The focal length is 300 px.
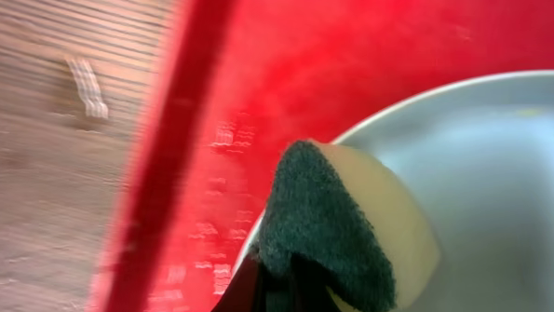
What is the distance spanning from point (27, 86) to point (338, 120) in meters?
0.123

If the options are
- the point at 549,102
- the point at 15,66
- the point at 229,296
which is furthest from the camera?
the point at 15,66

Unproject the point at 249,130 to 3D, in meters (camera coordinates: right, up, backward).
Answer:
(-0.010, 0.009, -0.114)

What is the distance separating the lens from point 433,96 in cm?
9.7

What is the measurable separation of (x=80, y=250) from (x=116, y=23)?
0.091m

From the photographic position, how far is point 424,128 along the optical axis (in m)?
0.099

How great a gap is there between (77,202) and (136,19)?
0.249 feet

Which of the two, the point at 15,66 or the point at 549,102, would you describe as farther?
the point at 15,66

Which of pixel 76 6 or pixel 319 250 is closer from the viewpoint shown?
pixel 319 250

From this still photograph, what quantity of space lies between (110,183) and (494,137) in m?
0.141

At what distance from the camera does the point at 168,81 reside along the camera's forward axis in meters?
0.116

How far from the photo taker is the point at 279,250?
0.259 ft

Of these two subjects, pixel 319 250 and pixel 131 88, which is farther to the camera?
pixel 131 88

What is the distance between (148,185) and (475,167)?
118 mm

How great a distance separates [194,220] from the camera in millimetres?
116

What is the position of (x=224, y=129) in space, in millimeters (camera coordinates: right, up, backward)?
(-20, 10, -114)

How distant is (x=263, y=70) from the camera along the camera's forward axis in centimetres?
11.3

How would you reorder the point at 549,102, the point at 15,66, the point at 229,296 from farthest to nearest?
the point at 15,66 → the point at 549,102 → the point at 229,296

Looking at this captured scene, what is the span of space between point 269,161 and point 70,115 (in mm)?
81

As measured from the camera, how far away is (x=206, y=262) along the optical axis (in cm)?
11.6

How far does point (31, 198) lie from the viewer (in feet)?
0.395

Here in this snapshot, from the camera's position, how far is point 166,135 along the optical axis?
0.116 m

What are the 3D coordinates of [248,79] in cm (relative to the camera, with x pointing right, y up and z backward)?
(-1.1, 2.9, -11.3)
